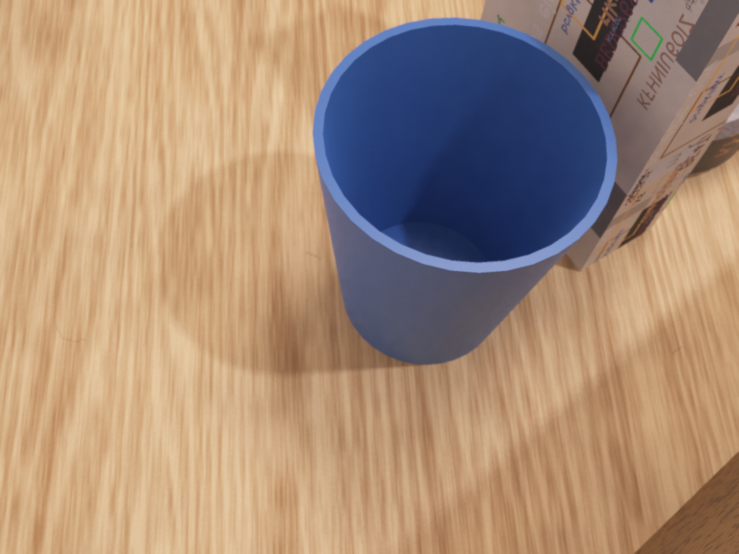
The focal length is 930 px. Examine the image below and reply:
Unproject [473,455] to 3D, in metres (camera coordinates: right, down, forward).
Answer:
(0.037, 0.065, 0.338)

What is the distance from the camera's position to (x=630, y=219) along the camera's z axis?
353mm

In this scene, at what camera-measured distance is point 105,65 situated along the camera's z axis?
0.40 meters

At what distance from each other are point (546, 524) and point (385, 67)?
167 mm

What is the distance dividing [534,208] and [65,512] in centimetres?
19.2

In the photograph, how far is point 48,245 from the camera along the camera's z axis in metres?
0.36

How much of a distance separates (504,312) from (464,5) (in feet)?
0.62

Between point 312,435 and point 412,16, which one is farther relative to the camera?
point 412,16

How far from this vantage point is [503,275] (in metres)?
0.26

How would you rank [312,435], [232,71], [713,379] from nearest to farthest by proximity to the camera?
1. [312,435]
2. [713,379]
3. [232,71]

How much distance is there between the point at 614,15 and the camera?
0.28 m

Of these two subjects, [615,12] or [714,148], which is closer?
[615,12]

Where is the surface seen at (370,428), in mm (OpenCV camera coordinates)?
(0, 55, 340)

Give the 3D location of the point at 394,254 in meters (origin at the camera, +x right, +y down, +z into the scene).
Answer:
(0.007, -0.006, 0.256)

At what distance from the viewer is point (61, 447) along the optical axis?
0.33 meters

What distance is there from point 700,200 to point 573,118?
12.8cm

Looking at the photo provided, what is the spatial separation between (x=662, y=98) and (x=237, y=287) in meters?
0.17

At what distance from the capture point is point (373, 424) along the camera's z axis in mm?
341

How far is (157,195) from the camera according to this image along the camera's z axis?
0.38m

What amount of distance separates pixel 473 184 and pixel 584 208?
78 mm

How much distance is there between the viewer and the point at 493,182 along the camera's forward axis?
0.34 metres

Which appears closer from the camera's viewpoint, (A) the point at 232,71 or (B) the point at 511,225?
(B) the point at 511,225

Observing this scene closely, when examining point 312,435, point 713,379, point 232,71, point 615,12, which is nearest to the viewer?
point 615,12
